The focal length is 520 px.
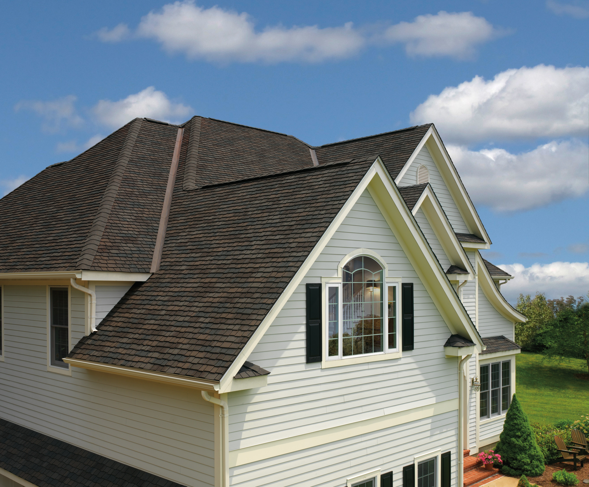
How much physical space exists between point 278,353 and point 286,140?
14.3m

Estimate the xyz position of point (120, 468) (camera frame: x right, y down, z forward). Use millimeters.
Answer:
(-3161, 4100, 9414)

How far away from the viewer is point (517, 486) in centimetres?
1485

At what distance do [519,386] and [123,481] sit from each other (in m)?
27.7

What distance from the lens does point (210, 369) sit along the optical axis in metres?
7.45

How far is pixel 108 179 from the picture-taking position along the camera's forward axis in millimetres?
13984

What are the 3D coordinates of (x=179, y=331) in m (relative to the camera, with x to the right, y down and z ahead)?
(-1.95, 1.50, 8.80)

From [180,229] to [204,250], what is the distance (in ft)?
5.88

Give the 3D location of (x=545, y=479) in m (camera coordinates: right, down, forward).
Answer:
(7.67, 7.22, 15.80)

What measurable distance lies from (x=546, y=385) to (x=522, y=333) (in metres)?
11.0

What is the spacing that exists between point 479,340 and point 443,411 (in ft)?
6.20

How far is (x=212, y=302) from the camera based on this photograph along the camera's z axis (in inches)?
353

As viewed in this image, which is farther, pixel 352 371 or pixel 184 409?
pixel 352 371

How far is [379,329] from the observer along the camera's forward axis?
34.7ft

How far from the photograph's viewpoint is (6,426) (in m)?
12.9

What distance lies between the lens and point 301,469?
29.6 feet

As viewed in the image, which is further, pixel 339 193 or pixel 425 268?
pixel 425 268

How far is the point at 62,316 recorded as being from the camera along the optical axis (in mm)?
11578

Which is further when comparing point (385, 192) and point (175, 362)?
point (385, 192)

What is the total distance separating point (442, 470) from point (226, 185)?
27.9ft

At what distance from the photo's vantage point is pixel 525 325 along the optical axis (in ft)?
138
